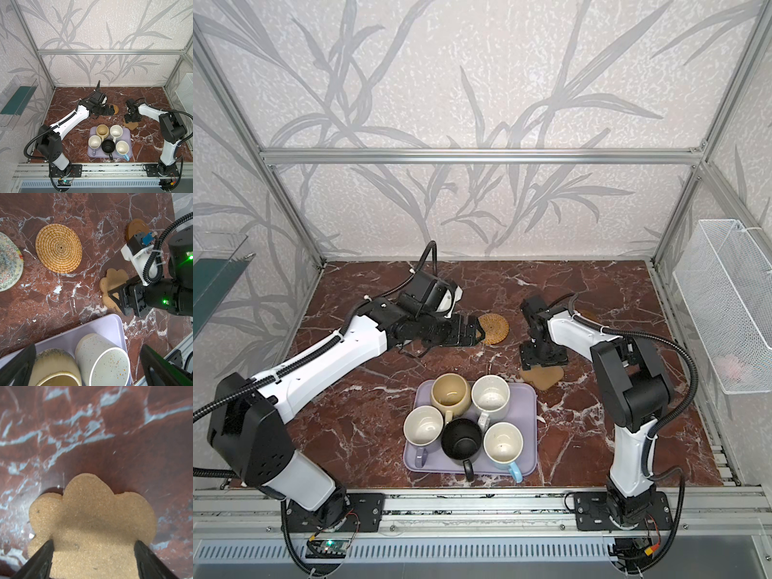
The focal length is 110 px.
**Question:** Question for the scene: gripper goes 20 inches ahead in its facing direction — is the golden rattan round coaster seen at [58, 248] still beyond it?
**Answer:** No.

**Question:** Question for the scene: gripper goes 30 inches ahead in its facing direction — is the brown glossy saucer-like coaster seen at [134, 226] still beyond it?
**Answer:** No.

**Question:** For the brown glossy saucer-like coaster seen at [134, 226], what's the left/right correction for the gripper? Round it.
**Answer:** 6 inches to the right.

